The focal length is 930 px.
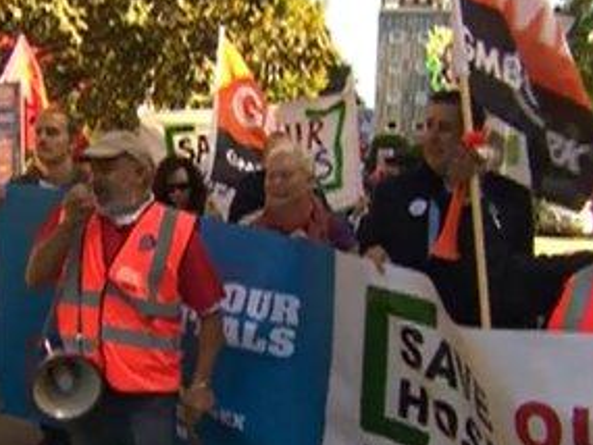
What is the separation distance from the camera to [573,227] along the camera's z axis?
26637 mm

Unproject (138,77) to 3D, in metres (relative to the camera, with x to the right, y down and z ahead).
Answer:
(-1.63, -1.48, 9.52)

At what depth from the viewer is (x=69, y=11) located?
25.4 feet

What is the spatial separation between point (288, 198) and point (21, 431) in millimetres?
2888

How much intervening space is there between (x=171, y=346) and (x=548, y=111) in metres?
1.50

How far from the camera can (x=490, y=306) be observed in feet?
10.1

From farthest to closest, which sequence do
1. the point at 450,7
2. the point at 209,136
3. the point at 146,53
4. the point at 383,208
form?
the point at 146,53
the point at 209,136
the point at 383,208
the point at 450,7

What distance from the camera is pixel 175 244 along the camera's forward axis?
324cm

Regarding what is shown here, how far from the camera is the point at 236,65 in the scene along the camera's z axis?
7173mm

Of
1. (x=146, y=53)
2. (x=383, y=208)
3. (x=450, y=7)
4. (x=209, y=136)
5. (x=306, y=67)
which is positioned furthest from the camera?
(x=306, y=67)

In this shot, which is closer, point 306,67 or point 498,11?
point 498,11

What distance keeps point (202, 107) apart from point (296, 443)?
24.4 feet

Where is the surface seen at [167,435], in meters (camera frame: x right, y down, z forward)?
(-0.46, 0.75, 3.22)

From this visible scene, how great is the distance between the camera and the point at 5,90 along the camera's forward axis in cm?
614

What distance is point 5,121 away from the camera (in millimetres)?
6132

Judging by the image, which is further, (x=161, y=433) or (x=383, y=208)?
(x=383, y=208)

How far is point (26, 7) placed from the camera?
7.38m

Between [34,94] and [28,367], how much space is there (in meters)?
2.57

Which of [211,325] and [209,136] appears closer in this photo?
[211,325]

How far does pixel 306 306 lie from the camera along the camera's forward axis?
365cm

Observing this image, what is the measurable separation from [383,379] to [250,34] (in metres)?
7.46

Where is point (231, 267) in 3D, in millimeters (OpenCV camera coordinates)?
(-270, 187, 3839)

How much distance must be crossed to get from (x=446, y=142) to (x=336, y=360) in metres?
0.94
